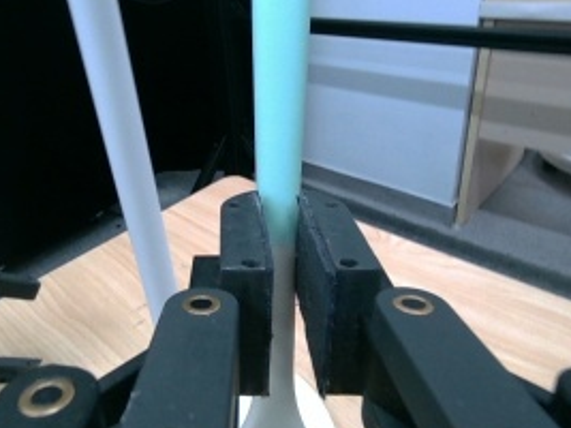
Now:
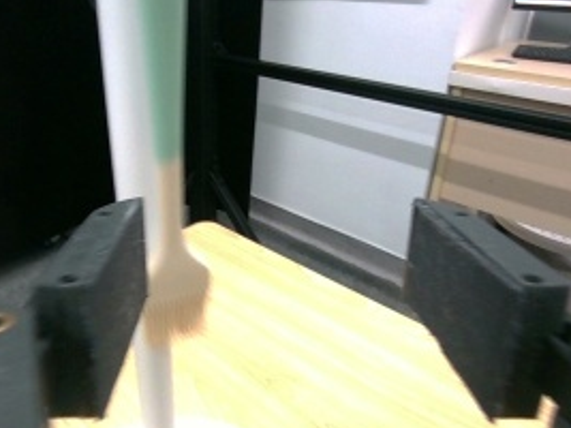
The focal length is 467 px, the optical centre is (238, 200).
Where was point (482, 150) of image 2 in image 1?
[521, 83]
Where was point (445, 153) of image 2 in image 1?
[481, 90]
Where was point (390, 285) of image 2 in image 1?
[431, 232]
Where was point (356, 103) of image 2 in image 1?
[383, 49]
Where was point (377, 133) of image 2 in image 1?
[408, 78]
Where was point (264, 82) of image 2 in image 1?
hidden
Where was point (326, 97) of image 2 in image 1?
[352, 46]
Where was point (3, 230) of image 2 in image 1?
[50, 209]
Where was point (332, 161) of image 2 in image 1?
[364, 112]
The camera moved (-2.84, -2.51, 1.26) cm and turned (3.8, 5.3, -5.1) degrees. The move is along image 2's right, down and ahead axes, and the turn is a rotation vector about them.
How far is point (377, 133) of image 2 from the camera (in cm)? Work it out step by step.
Match in image 1: (408, 78)
Lens distortion: small
Without the rotation = (408, 78) rotated by (-3.8, -5.3, 5.1) degrees = (367, 127)
Parallax in x = 367 - 377 = -10 px
Pixels from centre = 367 - 238 = 129 px
Depth = (focal length * move right - pixels from centre * move ahead) / parallax = (467 * (-2.84) - 129 * 1.26) / (-10) = (-1326.28 - 162.54) / (-10) = -1488.82 / (-10) = 148.9 cm
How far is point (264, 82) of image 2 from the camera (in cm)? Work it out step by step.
Match in image 1: hidden, so can't triangulate
Estimated depth ~ 173.0 cm
